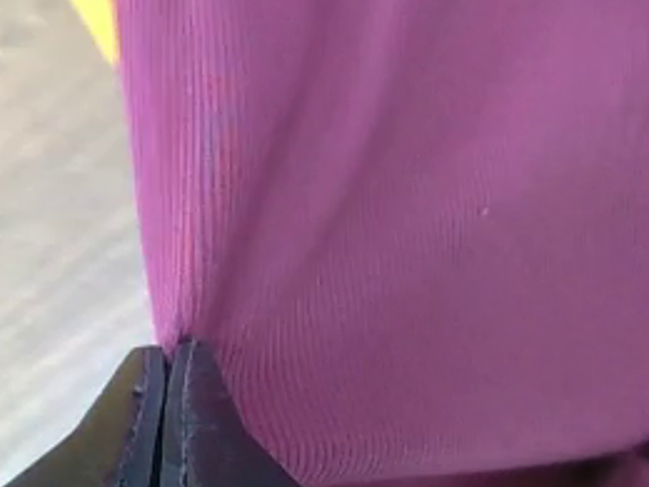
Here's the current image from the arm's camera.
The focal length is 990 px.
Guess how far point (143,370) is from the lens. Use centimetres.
12.7 centimetres.

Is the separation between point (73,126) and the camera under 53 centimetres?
Yes.

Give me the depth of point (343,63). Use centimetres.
21.5 centimetres.

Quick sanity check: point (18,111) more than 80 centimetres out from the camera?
No.

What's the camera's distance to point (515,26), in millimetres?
241 millimetres.

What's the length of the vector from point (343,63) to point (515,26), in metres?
0.051 metres.

